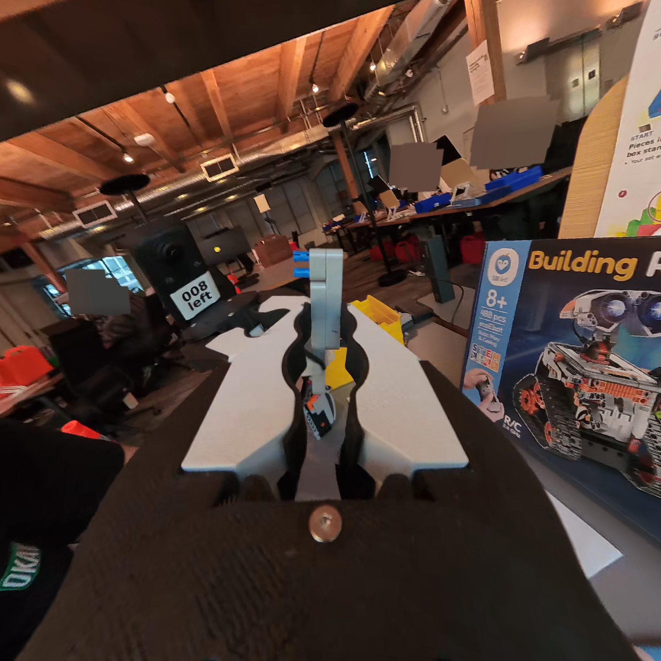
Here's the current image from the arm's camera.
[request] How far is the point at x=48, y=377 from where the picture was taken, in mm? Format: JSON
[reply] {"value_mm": 2334}
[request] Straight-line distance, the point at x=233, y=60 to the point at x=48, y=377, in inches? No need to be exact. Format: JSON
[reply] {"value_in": 119}
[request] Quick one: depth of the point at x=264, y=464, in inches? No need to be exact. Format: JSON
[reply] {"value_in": 3}
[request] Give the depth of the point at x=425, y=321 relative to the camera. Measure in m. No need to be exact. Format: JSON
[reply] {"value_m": 0.72}
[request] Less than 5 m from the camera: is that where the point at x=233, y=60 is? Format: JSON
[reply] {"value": true}
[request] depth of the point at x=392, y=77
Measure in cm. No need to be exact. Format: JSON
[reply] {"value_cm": 470}
